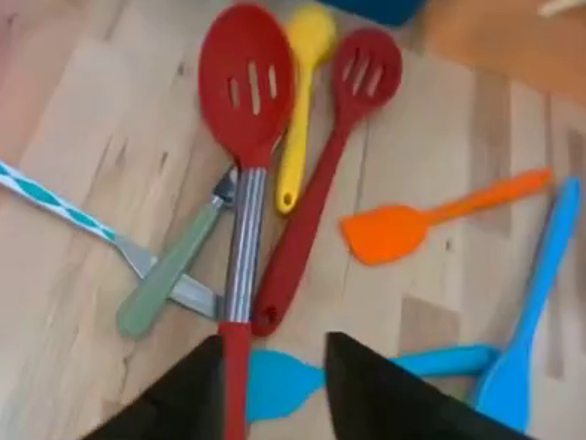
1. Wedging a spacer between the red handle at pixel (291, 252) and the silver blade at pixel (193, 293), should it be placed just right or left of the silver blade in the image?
Right.
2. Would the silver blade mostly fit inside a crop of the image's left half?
Yes.
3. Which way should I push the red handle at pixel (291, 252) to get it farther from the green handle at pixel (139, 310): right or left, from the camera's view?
Right.
